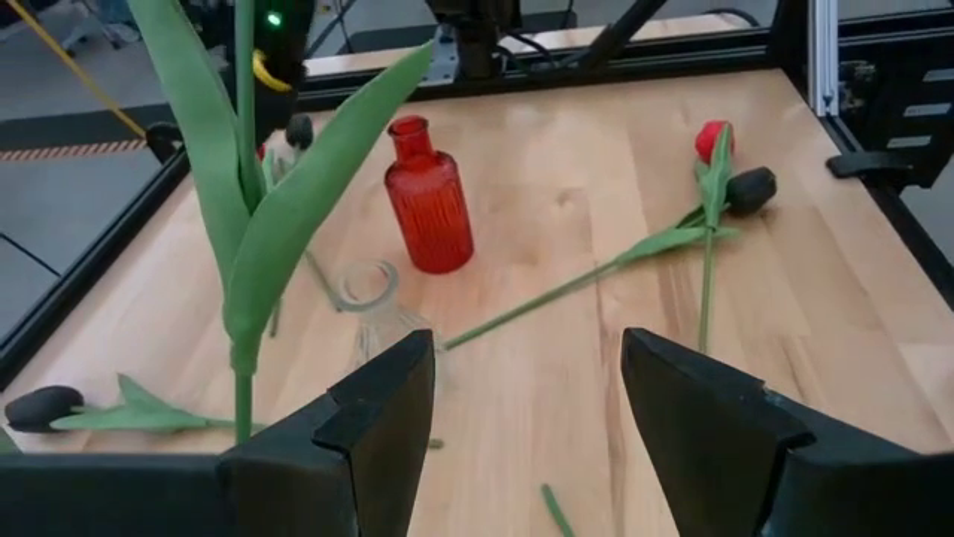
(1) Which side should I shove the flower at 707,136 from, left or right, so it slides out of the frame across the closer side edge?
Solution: Left
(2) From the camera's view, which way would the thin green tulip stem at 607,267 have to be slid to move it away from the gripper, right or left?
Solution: Right
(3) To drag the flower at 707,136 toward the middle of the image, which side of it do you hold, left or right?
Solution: Left
